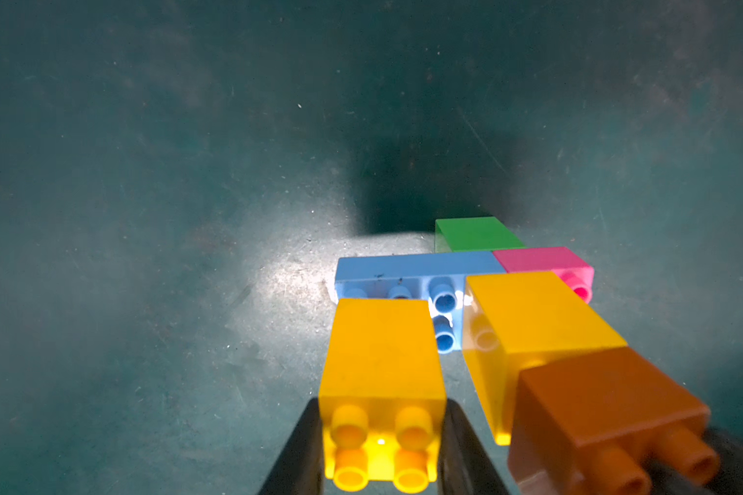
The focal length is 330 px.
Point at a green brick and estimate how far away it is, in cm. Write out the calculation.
Position in the image: (477, 234)
Endpoints: (435, 235), (511, 232)
Span in pixels = sqrt((511 - 435)**2 + (235 - 232)**2) = 76 px
Real span ~ 3.5 cm
Depth = focal length * real span / span in pixels = 330 * 3.5 / 76 = 15.2 cm
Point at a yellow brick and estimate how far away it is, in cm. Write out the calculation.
Position in the image: (382, 390)
Endpoints: (319, 393), (445, 397)
Span in pixels = sqrt((445 - 319)**2 + (397 - 393)**2) = 126 px
Real span ~ 3.2 cm
Depth = focal length * real span / span in pixels = 330 * 3.2 / 126 = 8.4 cm
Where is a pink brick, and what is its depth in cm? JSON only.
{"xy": [558, 260], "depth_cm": 12.7}
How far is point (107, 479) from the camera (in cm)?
22.5
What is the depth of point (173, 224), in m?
0.164
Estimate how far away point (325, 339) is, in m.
0.190
